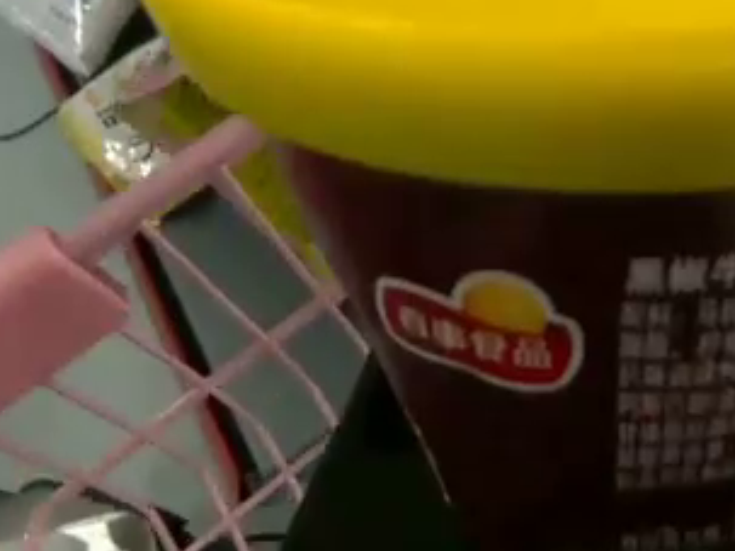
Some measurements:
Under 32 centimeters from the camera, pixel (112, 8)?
Nope.
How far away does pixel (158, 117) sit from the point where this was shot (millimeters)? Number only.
483
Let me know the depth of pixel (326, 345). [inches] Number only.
18.1
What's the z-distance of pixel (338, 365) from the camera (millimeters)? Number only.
462
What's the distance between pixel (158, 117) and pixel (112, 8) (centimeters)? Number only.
12.8
